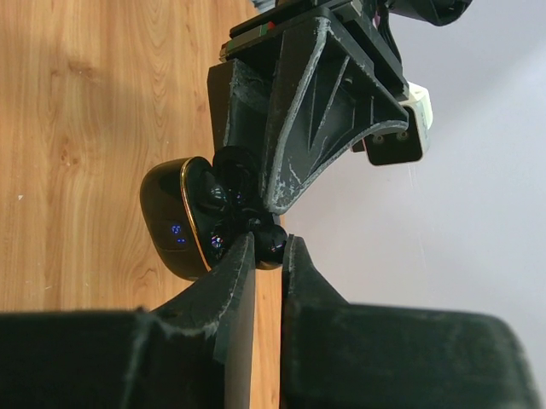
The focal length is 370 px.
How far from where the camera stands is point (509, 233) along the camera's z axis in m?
0.528

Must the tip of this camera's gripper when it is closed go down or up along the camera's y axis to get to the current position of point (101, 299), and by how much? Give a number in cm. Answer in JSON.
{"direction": "down", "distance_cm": 6.7}

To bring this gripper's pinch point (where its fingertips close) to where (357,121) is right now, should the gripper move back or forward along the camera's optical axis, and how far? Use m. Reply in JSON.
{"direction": "forward", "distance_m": 0.044}

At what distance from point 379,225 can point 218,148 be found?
49.6 cm

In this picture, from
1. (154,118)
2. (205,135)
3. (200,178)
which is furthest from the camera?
(205,135)

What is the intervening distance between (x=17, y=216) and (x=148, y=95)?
20.5 centimetres

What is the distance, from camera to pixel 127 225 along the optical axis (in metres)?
0.366

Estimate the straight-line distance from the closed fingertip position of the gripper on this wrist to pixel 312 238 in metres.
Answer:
0.527

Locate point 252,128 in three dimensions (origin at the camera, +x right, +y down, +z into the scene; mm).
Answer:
(-10, -37, 178)

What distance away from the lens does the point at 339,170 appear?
26.24 inches

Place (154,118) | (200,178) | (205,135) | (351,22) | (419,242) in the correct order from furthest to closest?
(419,242) → (205,135) → (154,118) → (351,22) → (200,178)

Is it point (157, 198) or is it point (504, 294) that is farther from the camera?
point (504, 294)

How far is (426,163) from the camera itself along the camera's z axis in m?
0.597

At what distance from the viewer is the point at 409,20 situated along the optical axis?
0.647 m

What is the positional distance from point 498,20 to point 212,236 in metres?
0.661

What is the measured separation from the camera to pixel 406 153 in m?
0.256

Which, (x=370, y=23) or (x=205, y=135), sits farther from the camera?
(x=205, y=135)

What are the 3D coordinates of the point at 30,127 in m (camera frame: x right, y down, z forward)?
(-0.194, -0.062, 0.293)

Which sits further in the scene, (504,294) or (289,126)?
(504,294)

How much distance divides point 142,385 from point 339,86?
0.173 metres

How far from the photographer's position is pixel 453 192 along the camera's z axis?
572mm

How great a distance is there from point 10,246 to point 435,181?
1.835ft

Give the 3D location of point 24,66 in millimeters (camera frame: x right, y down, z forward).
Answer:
(-202, -112, 297)

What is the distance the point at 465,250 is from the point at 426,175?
0.134m

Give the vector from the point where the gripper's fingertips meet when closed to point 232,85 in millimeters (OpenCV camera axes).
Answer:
(-16, -74, 25)

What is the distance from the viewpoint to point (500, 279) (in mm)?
524

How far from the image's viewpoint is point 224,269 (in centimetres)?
10.5
